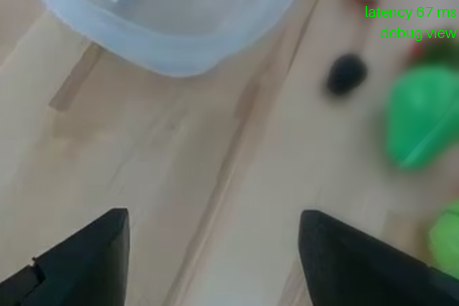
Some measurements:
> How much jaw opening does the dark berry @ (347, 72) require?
2.8 cm
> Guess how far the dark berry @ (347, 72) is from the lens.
29.0 cm
